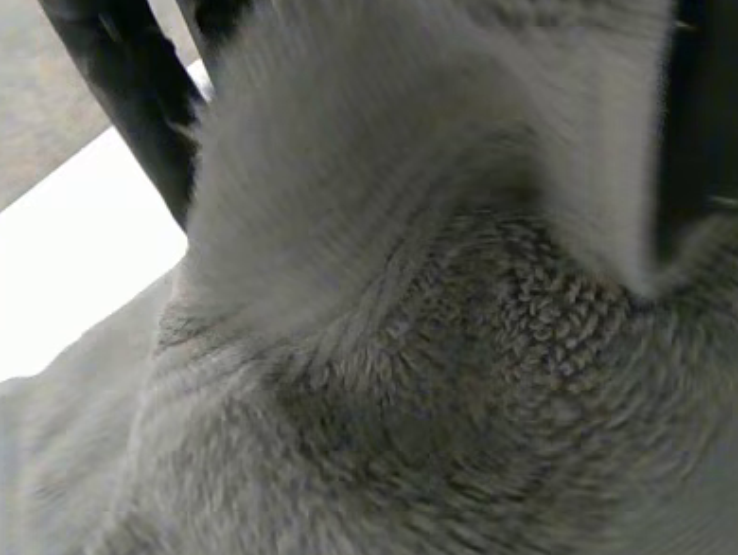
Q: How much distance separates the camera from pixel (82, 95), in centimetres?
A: 61.4 cm
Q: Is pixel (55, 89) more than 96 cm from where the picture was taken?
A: nope
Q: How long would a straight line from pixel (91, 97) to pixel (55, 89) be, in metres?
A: 0.027 m
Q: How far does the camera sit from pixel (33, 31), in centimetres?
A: 58.3 cm
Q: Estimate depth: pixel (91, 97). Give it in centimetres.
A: 61.7 cm
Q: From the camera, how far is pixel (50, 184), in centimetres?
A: 60.9 cm
